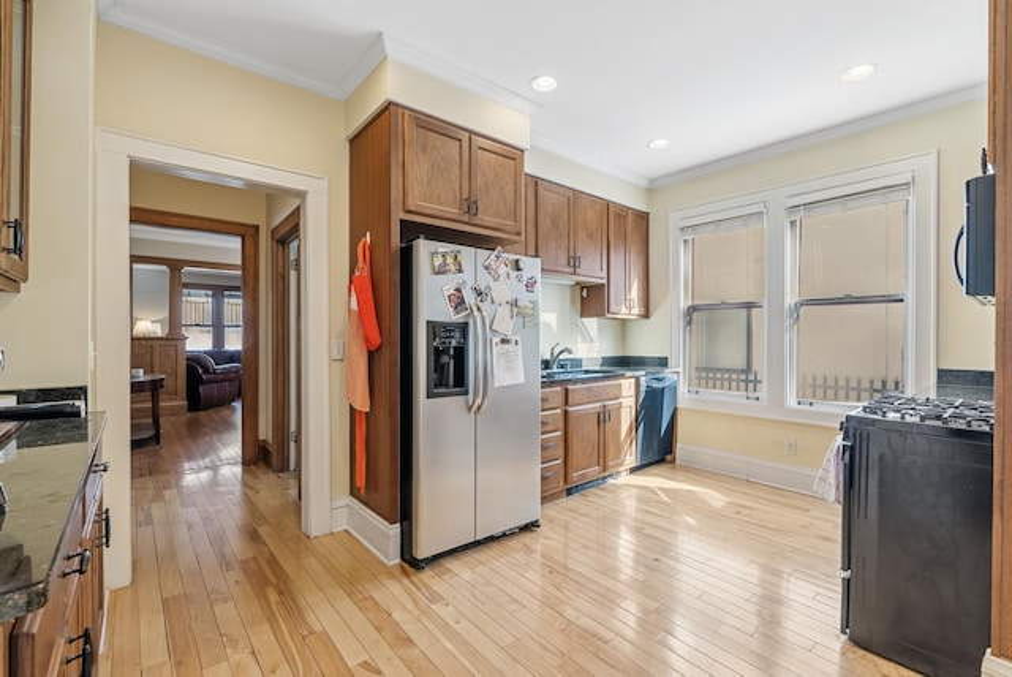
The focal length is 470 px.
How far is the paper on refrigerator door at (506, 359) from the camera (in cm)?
277.0
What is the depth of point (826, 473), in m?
1.94
